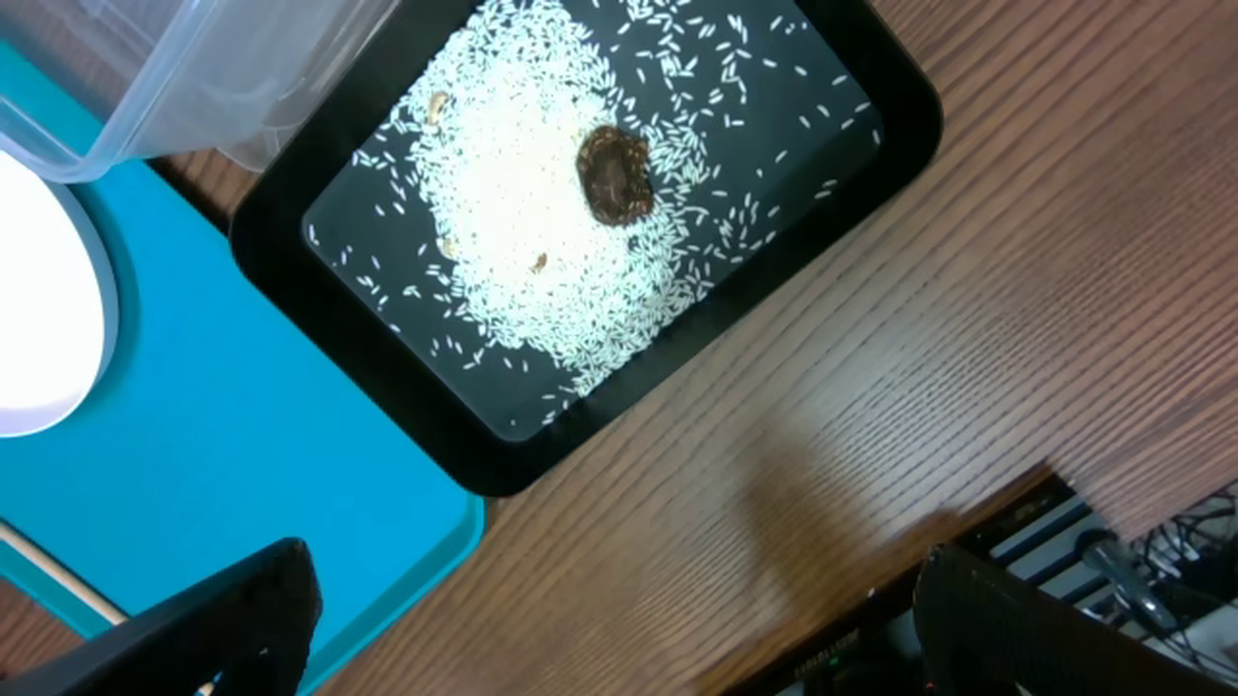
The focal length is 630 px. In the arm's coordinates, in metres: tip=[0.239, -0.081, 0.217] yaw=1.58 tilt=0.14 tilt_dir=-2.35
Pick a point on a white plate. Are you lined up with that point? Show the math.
White plate: pixel (58, 283)
Where the gripper would land: (660, 267)
Gap right in the picture ≈ -0.329 m
Gap up in the picture ≈ -0.015 m
Picture right, in the arm's axes = (cos(yaw), sin(yaw)) = (cos(1.58), sin(1.58)) = (-0.009, 1.000)
Picture up, in the arm's axes = (-sin(yaw), cos(yaw)) = (-1.000, -0.009)
Move = gap right × picture right + gap up × picture up = -0.329 × (-0.009, 1.000) + (-0.015) × (-1.000, -0.009) = (0.018, -0.329) m
Target = tip + move = (0.239, -0.081) + (0.018, -0.329) = (0.257, -0.410) m
Length of the move = √(0.018² + (-0.329)²) = 0.329 m
Lined up (within 0.02 m)? 0.329 ≥ 0.02, so no
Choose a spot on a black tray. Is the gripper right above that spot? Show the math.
Black tray: pixel (492, 455)
Where the gripper would land: (660, 267)
Gap right in the picture ≈ -0.089 m
Gap up in the picture ≈ -0.104 m
Picture right, in the arm's axes = (cos(yaw), sin(yaw)) = (cos(1.58), sin(1.58)) = (-0.009, 1.000)
Picture up, in the arm's axes = (-sin(yaw), cos(yaw)) = (-1.000, -0.009)
Move = gap right × picture right + gap up × picture up = -0.089 × (-0.009, 1.000) + (-0.104) × (-1.000, -0.009) = (0.105, -0.088) m
Target = tip + move = (0.239, -0.081) + (0.105, -0.088) = (0.344, -0.169) m
Length of the move = √(0.105² + (-0.088)²) = 0.137 m
Lined up (within 0.02 m)? 0.137 ≥ 0.02, so no
